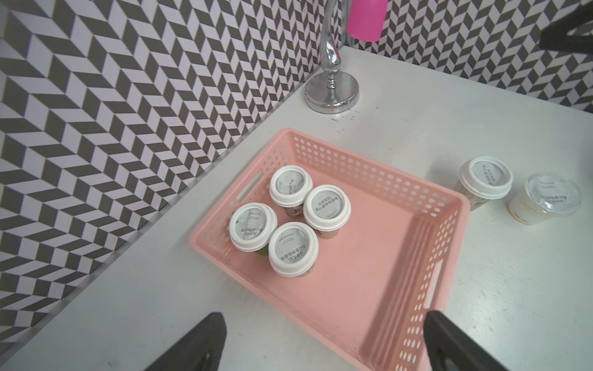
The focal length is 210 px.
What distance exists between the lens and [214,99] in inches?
17.72

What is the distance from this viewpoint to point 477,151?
17.36 inches

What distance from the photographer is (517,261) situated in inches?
12.95

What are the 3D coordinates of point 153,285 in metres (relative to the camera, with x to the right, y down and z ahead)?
(-0.279, 0.146, 0.363)

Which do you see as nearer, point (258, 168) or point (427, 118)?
point (258, 168)

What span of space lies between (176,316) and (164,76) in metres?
0.382

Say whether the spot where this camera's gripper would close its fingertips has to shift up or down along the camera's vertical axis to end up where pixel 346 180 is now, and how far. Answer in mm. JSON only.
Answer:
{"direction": "up", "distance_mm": 81}

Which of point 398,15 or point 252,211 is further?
point 398,15

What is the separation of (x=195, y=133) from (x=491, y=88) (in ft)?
2.387

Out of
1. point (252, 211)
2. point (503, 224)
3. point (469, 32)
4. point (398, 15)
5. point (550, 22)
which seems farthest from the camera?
point (398, 15)

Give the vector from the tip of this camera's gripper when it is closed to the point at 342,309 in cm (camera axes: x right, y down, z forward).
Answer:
(4.6, 10.8, 22.0)

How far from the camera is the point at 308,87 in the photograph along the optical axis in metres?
0.574

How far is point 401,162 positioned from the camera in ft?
1.455

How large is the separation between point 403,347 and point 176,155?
1.683 ft

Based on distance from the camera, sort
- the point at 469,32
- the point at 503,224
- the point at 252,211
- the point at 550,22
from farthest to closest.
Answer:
1. the point at 469,32
2. the point at 550,22
3. the point at 503,224
4. the point at 252,211

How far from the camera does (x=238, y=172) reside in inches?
18.75

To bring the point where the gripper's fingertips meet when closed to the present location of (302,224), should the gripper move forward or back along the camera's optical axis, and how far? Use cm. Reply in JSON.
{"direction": "forward", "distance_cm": 21.1}

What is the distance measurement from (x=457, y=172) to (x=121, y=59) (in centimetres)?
60.4

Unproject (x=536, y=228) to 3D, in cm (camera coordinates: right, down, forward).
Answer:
(38.0, 4.7, 35.1)

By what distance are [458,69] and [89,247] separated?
102.0 centimetres

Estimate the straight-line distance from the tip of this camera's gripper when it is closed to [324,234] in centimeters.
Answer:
25.9

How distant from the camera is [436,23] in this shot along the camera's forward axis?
60.9 cm

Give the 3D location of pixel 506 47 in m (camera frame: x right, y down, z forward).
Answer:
(0.510, -0.374, 0.548)

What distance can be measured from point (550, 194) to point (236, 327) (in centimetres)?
52.7

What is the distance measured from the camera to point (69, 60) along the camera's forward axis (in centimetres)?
27.2

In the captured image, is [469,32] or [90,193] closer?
[90,193]

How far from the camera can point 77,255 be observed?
371 millimetres
